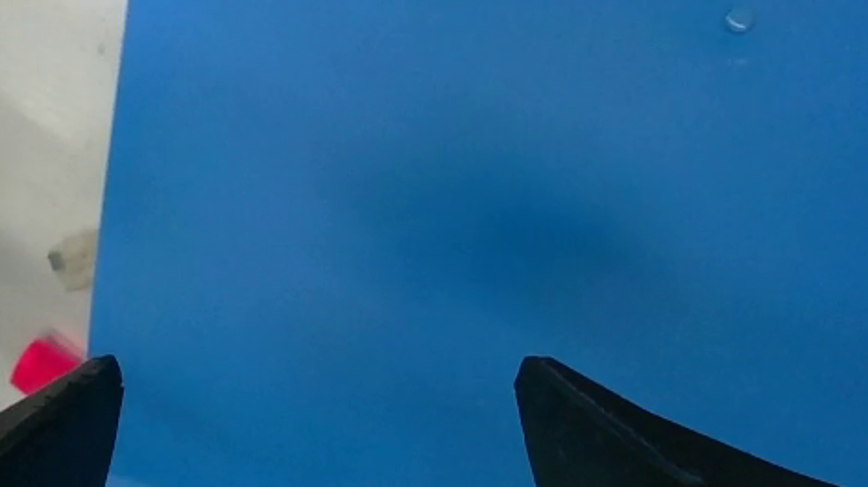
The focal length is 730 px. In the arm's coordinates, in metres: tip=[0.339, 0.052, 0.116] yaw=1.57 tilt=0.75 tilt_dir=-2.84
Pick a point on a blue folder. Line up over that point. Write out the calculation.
Blue folder: at (503, 203)
Going straight down, the gripper lands at: (405, 287)
Offset right in the image ~ 0.032 m
Offset up in the image ~ 0.030 m
Image right, in the arm's axes = (cos(yaw), sin(yaw)) = (cos(1.57), sin(1.57)) = (0.001, 1.000)
Image up, in the arm's axes = (-sin(yaw), cos(yaw)) = (-1.000, 0.001)
Move = offset right * image right + offset up * image up = 0.032 * (0.001, 1.000) + 0.030 * (-1.000, 0.001) = (-0.030, 0.032) m
Goal = tip + move = (0.339, 0.052) + (-0.030, 0.032) = (0.309, 0.084) m
Distance to move = sqrt((-0.030)**2 + 0.032**2) = 0.044 m
Lined up before moving (within 0.02 m)? 0.044 >= 0.02, so no
